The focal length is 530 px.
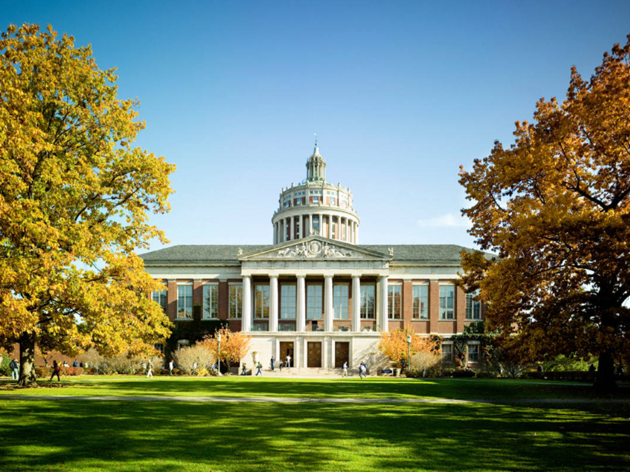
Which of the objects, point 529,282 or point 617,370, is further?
point 617,370

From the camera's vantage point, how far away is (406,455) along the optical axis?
1094 centimetres

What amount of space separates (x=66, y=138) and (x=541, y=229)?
23.7 metres

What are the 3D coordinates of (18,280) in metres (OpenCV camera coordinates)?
(-10.96, 1.65, 19.48)

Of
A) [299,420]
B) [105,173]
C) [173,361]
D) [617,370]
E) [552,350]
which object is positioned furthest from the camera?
[173,361]

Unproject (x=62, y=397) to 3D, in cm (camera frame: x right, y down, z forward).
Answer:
(-1027, 656, 2145)

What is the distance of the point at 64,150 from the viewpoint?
27.9 meters

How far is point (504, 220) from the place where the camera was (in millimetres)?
26923

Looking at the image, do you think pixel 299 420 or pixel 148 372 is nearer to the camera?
pixel 299 420

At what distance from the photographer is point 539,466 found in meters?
10.1

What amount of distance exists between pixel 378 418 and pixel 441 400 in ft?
22.7

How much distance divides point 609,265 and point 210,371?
40.4 metres

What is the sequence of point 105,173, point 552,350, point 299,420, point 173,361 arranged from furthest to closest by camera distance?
point 173,361 > point 105,173 > point 552,350 > point 299,420

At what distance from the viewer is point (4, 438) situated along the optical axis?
1194 centimetres

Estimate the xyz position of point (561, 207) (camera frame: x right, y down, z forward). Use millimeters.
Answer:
(10890, -1262, 23332)

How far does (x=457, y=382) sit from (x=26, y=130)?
106 ft

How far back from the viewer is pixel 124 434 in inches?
501

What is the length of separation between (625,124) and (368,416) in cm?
1813

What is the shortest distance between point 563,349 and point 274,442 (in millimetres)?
16370

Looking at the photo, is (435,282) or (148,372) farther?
(435,282)

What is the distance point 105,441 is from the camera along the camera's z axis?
11.8m

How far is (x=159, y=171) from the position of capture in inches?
1090

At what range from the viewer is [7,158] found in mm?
19137
